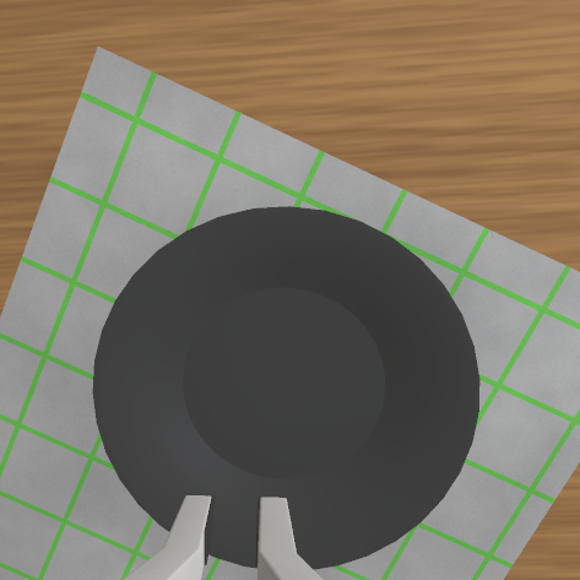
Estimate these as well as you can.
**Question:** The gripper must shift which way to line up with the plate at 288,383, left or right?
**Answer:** right

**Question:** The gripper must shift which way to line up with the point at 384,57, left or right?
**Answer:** right

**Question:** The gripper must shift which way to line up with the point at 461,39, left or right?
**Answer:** right

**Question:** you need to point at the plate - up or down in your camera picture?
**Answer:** up

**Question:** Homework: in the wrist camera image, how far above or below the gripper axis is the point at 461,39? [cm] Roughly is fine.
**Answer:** up by 16 centimetres

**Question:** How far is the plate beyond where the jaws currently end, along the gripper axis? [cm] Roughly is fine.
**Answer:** 6 centimetres

